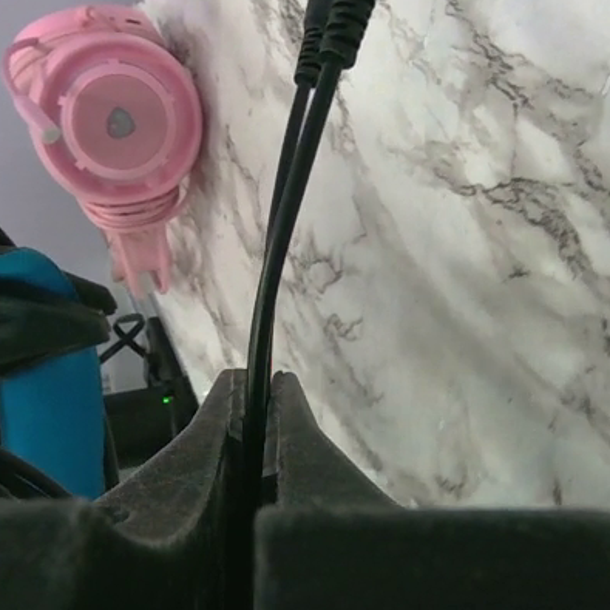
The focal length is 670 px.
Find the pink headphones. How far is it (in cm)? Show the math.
Position in the image: (105, 98)
Opposite edges: (58, 181), (197, 94)
Size in the image = √((197 − 58)² + (181 − 94)²) = 164 px
Actual size ≈ 9.8 cm
Depth = focal length × actual size ÷ size in the image = 670 × 9.8 ÷ 164 = 40.0 cm
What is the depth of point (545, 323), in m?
0.18
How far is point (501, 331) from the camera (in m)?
0.20
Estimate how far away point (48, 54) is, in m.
0.39
